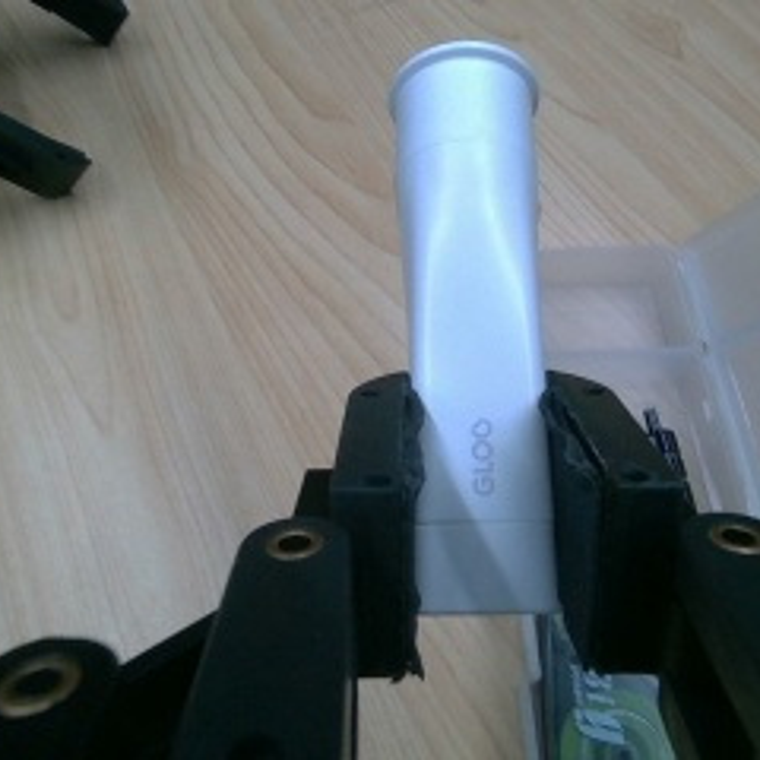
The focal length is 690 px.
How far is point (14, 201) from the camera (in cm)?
27.0
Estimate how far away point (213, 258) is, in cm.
25.9
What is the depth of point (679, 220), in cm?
27.3
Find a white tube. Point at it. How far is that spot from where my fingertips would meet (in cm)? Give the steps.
Where the fingertips would meet: pixel (474, 419), depth: about 11.2 cm
White tube: pixel (463, 87), depth: about 12.3 cm
Forward = object depth - fingertip depth = 12.3 - 11.2 = 1.1 cm
Right of the fingertips: about -0.1 cm
Down from the fingertips: about -5.9 cm
Distance = sqrt(forward^2 + right^2 + down^2) = sqrt(1.1^2 + (-0.1)^2 + (-5.9)^2) = 6.0 cm
